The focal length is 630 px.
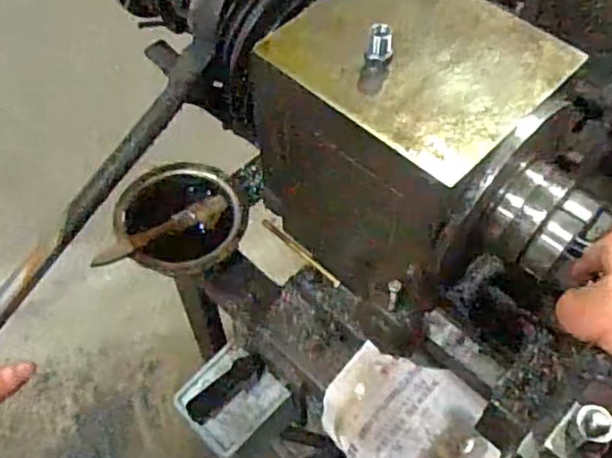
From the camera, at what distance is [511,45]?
1.410 ft

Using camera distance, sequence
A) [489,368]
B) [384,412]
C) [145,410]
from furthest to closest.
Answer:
[145,410] → [384,412] → [489,368]

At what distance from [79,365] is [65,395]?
0.069 m

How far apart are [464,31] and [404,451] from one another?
0.367 metres

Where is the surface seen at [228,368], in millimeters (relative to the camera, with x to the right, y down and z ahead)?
(-82, 148, 672)

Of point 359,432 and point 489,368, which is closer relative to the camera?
point 489,368

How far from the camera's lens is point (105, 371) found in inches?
55.20

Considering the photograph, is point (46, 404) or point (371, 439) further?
point (46, 404)

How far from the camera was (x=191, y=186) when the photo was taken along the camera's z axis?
2.199 ft

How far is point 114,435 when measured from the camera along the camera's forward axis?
132.6 cm

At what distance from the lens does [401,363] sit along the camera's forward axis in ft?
1.933

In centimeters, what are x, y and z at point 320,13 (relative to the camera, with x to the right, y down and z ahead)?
(1.1, -15.3, 45.2)

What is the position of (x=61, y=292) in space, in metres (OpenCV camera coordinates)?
(-0.532, 0.137, 1.378)

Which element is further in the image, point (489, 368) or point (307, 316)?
point (307, 316)

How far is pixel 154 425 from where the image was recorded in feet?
4.265

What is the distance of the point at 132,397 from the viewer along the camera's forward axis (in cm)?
130.4

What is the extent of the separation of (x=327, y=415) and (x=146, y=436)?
794 mm

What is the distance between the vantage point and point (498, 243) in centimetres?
43.2

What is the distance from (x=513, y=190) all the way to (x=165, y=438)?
1.072 m

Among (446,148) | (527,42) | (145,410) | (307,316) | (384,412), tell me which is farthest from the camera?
(145,410)

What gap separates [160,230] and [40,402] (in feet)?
2.917

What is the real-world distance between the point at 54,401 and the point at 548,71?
1267 millimetres

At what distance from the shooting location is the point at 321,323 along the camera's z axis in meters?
0.656
